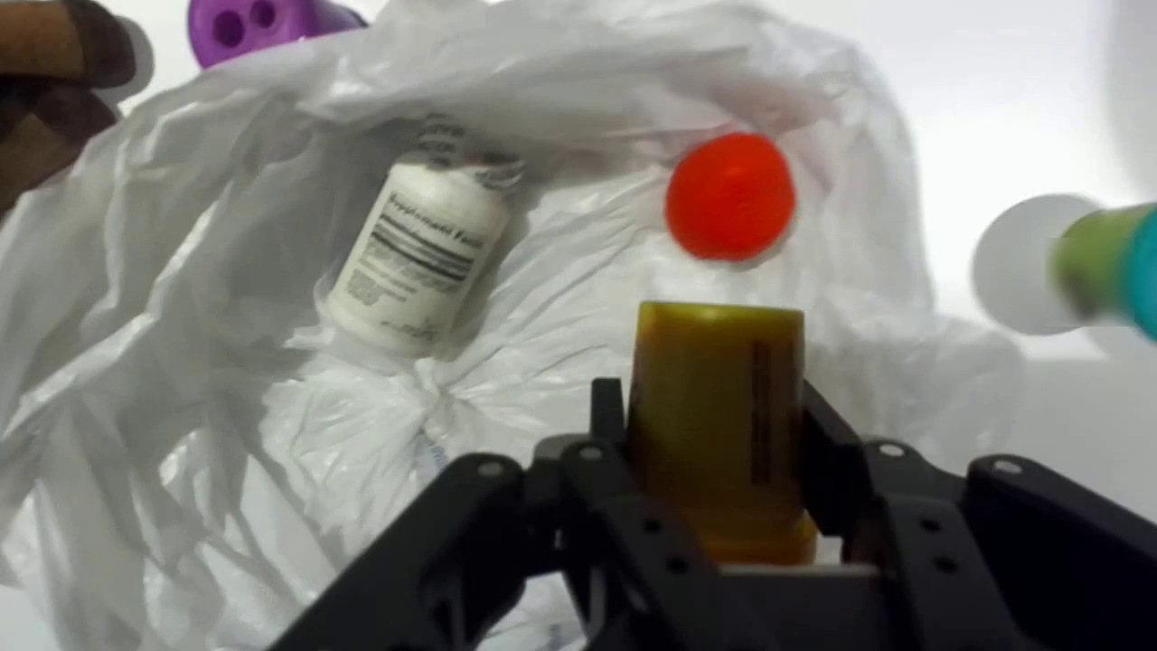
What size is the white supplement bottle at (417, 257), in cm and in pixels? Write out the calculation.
True span ~ 6.9 cm
Endpoints: (375, 344), (461, 169)
Apparent span = sqrt((461 - 375)**2 + (344 - 169)**2) = 195 px
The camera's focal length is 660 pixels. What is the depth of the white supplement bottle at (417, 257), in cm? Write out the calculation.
Distance = focal length * true span / apparent span = 660 * 6.9 / 195 = 23.4 cm
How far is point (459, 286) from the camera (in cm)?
24.1
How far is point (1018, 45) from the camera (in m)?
0.236
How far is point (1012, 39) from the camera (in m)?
0.236
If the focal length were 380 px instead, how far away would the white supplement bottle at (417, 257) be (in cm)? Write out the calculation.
Distance = focal length * true span / apparent span = 380 * 6.9 / 195 = 13.4 cm
